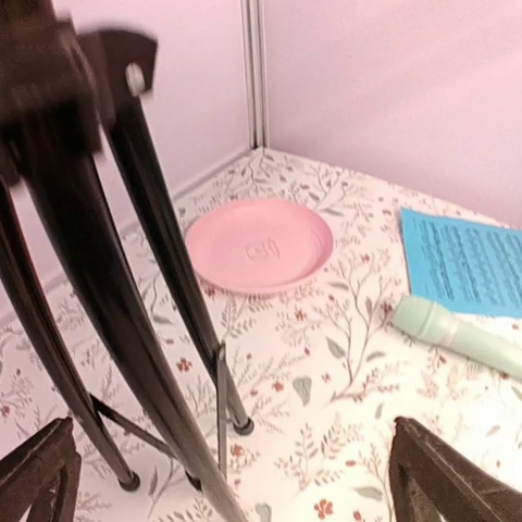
Input: What's the left-right separation from the fingertips to the mic holder at x=11, y=109 in mm? Answer in a sentence.
Output: It comes to 40 millimetres to the left.
Input: Say whether the arm needs to shift left or right to align with the round pink plate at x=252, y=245. Answer in a sentence.
Output: It's right for the round pink plate.
Input: In the camera on the hand, the mic holder at x=11, y=109 is how much up or down from the gripper center line in mm? Tell me briefly.
Output: Roughly 87 millimetres up.
Input: How far in front of the tool tip does the round pink plate sit along the gripper's axis, ignoring sideways offset in mm? Tell me briefly.
Output: 406 millimetres forward.
Input: What's the camera depth reading for the mic holder at x=11, y=109 in mm? Answer in a sentence.
Output: It's 55 millimetres away.
